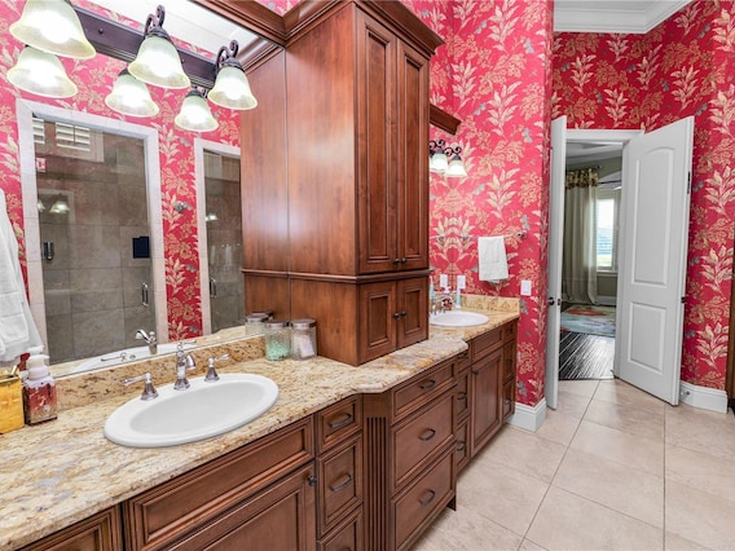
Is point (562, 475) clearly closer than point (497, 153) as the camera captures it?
Yes

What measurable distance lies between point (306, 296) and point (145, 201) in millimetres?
744

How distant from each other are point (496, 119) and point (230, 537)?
9.64 feet

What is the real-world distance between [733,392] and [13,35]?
15.0 ft

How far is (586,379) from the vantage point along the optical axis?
3.65m

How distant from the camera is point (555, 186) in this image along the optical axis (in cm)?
277

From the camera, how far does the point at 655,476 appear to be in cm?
214

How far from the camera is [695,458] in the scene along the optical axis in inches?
91.2

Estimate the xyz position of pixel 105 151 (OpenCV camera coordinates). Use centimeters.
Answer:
(-88, -41, 117)

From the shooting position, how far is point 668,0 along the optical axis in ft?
10.1

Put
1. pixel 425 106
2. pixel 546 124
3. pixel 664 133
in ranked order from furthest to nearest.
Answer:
pixel 664 133 → pixel 546 124 → pixel 425 106

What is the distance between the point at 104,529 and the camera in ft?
2.32

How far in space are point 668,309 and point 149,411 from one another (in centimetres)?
368

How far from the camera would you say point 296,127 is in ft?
5.25

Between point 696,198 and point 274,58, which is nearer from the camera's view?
point 274,58

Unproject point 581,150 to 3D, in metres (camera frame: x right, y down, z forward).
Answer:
(3.41, -2.00, 5.89)

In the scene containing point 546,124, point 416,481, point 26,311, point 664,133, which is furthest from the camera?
point 664,133

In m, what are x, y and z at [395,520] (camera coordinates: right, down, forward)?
(0.11, 0.97, 1.43)

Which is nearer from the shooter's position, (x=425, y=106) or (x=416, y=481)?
(x=416, y=481)

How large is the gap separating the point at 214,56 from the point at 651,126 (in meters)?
3.75

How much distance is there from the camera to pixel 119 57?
3.95 ft

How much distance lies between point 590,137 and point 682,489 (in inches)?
111

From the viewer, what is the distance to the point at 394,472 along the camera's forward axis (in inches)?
55.1
